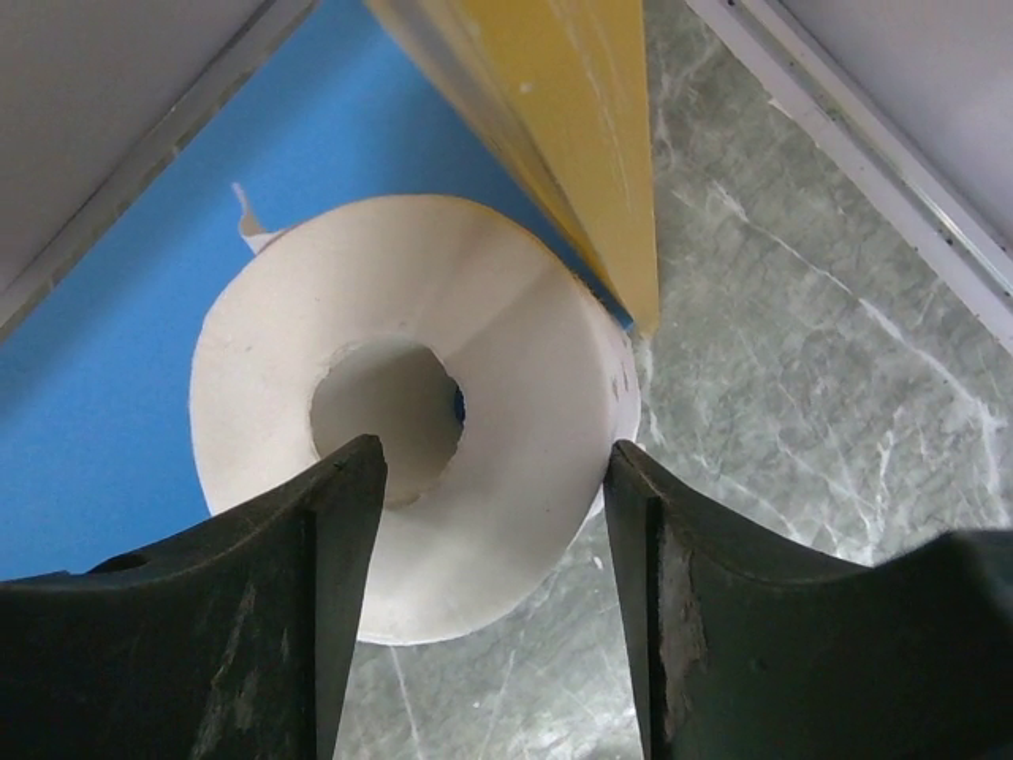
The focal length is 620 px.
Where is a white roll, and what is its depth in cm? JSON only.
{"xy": [339, 339], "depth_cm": 14.6}
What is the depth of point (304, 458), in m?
0.150
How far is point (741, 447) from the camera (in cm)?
37.3
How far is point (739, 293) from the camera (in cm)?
37.3
